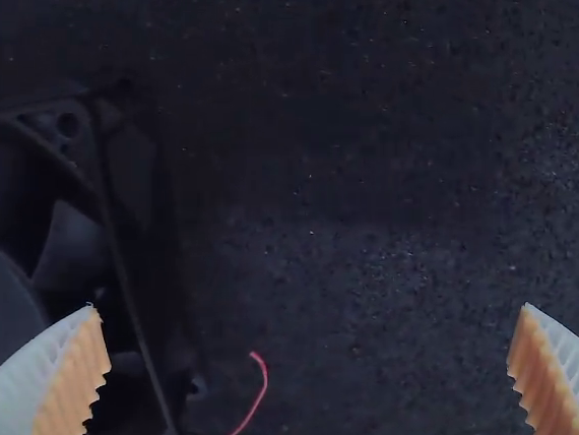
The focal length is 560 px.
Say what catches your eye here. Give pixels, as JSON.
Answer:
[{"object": "thin red wire", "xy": [252, 412]}]

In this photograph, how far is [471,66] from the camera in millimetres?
112

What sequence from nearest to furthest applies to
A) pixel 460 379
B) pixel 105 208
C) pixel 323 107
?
pixel 105 208 < pixel 323 107 < pixel 460 379

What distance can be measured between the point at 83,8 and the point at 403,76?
74 mm

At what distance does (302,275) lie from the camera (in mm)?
136

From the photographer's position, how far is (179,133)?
0.404 feet

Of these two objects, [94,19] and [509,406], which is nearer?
[94,19]

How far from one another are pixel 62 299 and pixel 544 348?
0.105 m

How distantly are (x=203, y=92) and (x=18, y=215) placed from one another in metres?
0.049

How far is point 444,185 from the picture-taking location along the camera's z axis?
124 millimetres

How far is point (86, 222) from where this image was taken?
0.104m

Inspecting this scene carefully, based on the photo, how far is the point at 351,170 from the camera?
12.4cm

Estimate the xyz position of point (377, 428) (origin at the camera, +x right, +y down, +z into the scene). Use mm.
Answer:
(26, 63, 156)

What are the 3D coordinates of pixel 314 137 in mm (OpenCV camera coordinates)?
(5, -17, 122)

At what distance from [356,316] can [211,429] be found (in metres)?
0.061

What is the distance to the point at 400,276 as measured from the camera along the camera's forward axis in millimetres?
134

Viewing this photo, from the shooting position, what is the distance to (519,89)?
113mm

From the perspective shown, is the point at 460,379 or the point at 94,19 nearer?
the point at 94,19
